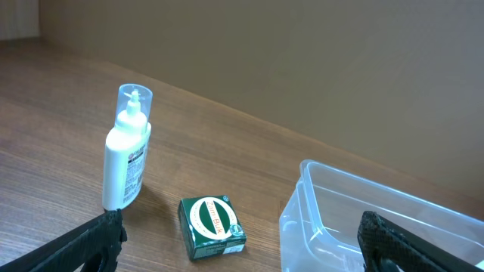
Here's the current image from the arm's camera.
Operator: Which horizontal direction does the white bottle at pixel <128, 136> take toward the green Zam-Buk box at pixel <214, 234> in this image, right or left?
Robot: right
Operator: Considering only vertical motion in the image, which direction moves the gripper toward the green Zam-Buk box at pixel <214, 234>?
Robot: down
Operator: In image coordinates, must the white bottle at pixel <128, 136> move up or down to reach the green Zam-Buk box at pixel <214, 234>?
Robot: down
